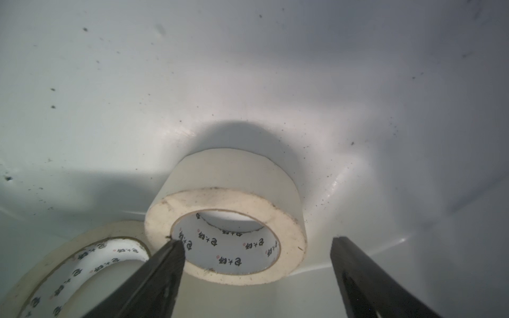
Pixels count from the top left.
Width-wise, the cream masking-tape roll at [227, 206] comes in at 9.6 cm.
